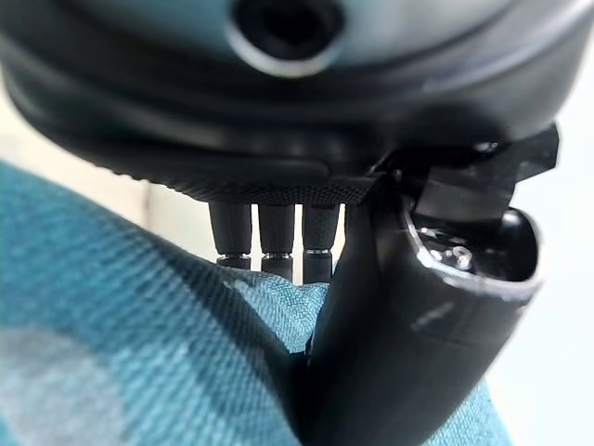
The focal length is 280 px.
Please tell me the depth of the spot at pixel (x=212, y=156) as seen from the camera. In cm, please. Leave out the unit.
6.1
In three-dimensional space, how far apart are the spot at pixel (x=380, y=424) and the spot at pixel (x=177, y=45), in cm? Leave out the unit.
8.9
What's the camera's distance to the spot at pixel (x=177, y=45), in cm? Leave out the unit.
4.2
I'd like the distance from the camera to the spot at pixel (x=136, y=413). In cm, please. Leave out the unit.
4.6
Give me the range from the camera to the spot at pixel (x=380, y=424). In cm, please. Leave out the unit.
7.1
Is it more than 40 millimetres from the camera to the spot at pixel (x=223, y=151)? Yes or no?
yes
